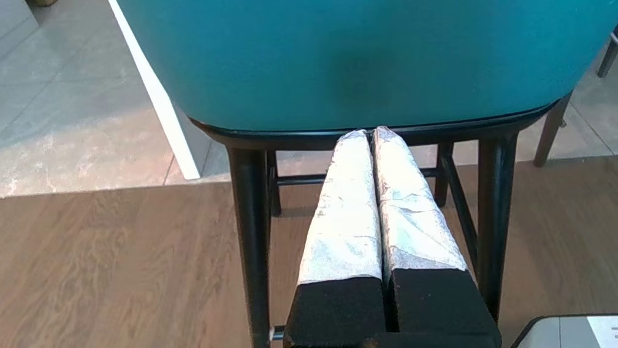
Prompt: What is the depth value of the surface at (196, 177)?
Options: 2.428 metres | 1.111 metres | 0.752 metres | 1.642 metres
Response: 1.111 metres

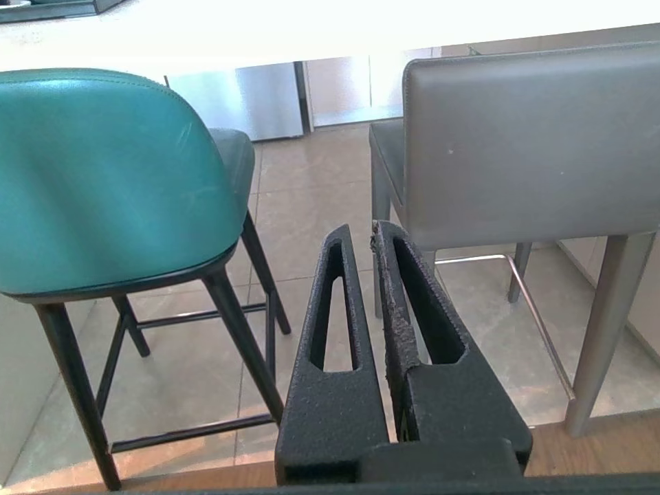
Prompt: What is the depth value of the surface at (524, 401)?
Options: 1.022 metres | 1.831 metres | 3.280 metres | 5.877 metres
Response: 1.022 metres

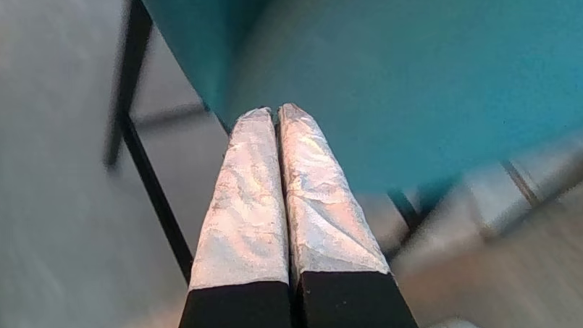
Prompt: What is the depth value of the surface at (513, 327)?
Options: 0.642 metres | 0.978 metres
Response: 0.978 metres

